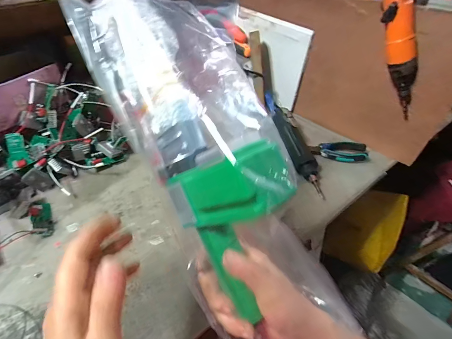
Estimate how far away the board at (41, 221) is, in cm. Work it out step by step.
Edge pixels: (38, 200), (44, 236)
Physical span ~ 6.4 cm
Apparent span = sqrt((44 - 38)**2 + (236 - 200)**2) = 36 px
Focal length ~ 260 px
Depth = focal length * physical span / apparent span = 260 * 6.4 / 36 = 46.2 cm
